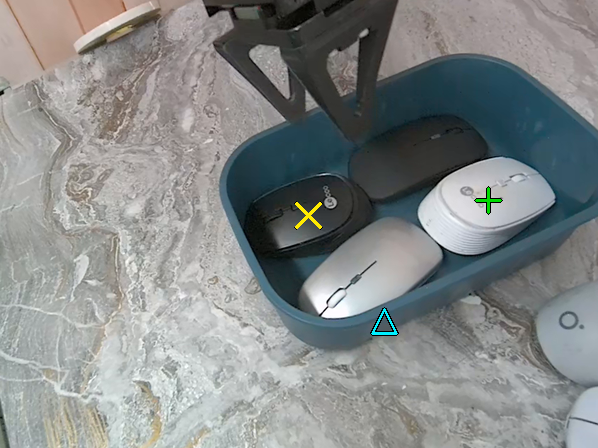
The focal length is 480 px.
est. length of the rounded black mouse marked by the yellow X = 9.8 cm
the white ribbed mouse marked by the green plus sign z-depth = 33.8 cm
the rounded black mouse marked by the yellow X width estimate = 5.9 cm
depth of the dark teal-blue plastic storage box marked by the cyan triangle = 30.1 cm
